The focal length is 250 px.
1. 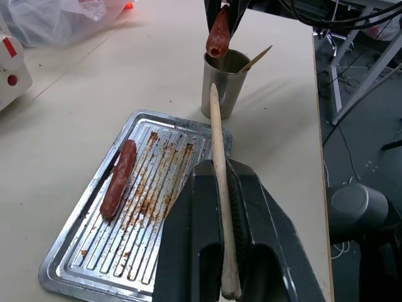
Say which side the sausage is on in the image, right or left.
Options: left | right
left
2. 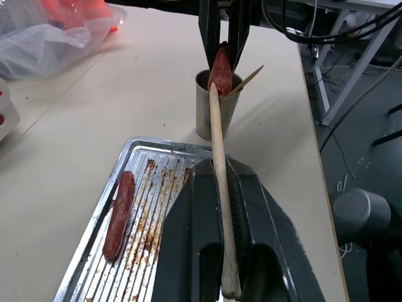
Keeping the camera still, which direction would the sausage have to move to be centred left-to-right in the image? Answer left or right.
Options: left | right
right
